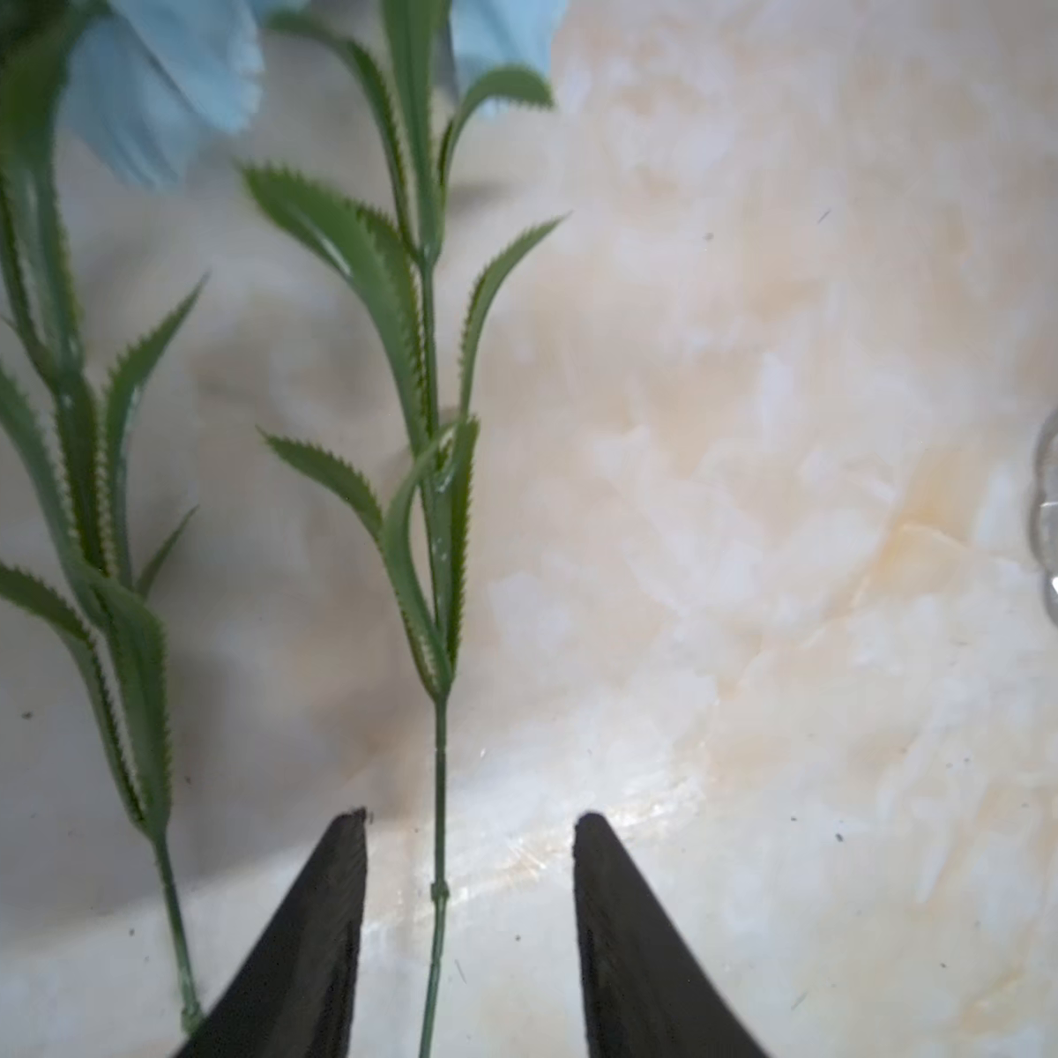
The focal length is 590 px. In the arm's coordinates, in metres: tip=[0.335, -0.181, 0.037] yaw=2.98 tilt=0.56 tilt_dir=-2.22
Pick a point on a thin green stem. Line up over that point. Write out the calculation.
Thin green stem: at (160, 843)
Spot straight below the gripper: (432, 776)
Gap right in the image ≈ -0.052 m
Gap up in the image ≈ -0.006 m
Image right, in the arm's axes = (cos(yaw), sin(yaw)) = (cos(2.98), sin(2.98)) = (-0.987, 0.161)
Image up, in the arm's axes = (-sin(yaw), cos(yaw)) = (-0.161, -0.987)
Move = gap right · image right + gap up · image up = -0.052 · (-0.987, 0.161) + (-0.006) · (-0.161, -0.987) = (0.052, -0.002) m
Goal = tip + move = (0.335, -0.181) + (0.052, -0.002) = (0.387, -0.183) m
Length of the move = √(0.052² + (-0.002)²) = 0.052 m
Lined up to begin with (within 0.02 m)? 0.052 ≥ 0.02, so no
